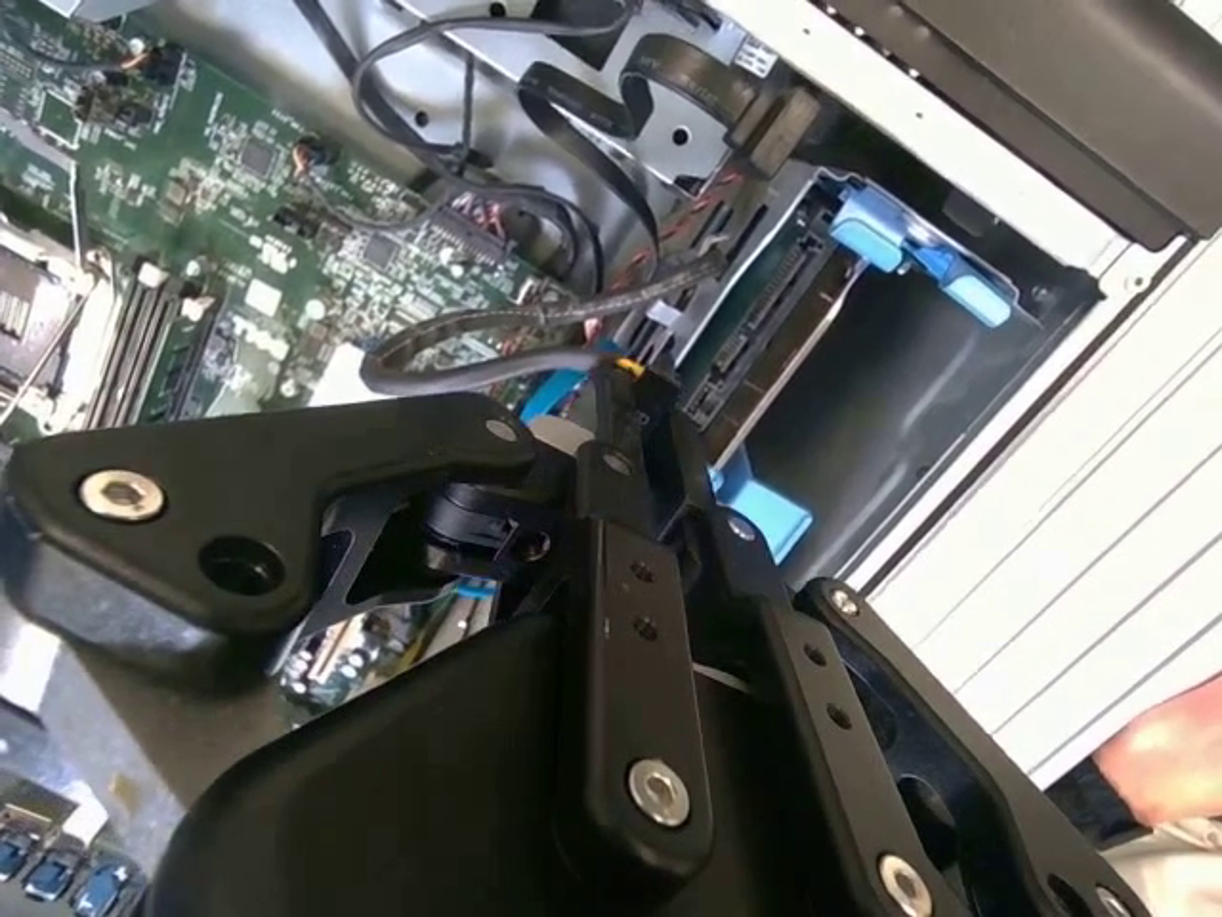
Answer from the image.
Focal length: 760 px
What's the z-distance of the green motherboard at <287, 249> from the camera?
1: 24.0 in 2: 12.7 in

2

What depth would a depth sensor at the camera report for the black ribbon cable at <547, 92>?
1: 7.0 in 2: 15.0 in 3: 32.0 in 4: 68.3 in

1

